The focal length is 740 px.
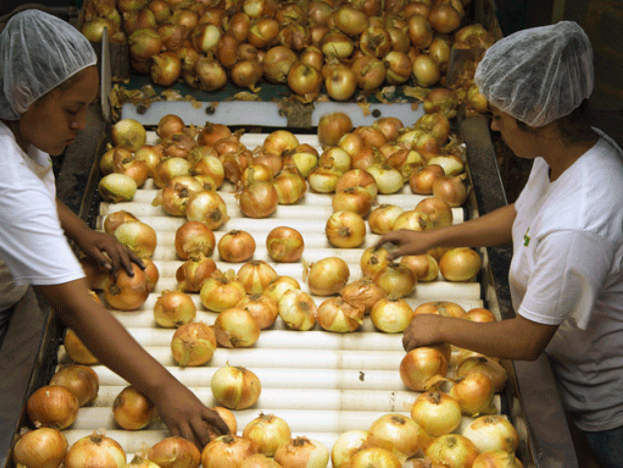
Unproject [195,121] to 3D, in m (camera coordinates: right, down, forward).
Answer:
(-0.50, -0.49, 3.19)

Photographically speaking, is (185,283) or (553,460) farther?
(185,283)

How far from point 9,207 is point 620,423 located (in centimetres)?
165

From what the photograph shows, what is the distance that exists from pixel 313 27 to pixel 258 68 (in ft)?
1.38

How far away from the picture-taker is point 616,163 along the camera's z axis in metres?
1.73

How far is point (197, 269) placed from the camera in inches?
92.6

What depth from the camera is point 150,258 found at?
8.21ft

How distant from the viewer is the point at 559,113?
168 centimetres

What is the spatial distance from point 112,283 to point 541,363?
1.28 metres

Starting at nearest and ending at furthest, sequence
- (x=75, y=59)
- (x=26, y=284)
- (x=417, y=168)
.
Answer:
1. (x=75, y=59)
2. (x=26, y=284)
3. (x=417, y=168)

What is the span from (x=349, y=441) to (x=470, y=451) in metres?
0.30

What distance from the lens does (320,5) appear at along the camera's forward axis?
3.67 metres

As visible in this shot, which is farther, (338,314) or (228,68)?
(228,68)

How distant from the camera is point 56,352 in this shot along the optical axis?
215 centimetres

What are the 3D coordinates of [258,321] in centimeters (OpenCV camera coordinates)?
(-16, 26, 222)

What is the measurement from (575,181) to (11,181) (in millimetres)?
1272

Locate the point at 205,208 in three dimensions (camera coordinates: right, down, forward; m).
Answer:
(-0.37, -0.09, 2.59)

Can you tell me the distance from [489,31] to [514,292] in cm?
185

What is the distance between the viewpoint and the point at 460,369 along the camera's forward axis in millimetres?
2083

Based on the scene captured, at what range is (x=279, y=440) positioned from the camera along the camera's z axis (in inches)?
72.8

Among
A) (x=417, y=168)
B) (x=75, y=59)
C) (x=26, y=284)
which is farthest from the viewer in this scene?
(x=417, y=168)

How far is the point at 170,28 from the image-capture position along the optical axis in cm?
345

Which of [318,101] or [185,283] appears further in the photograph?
[318,101]
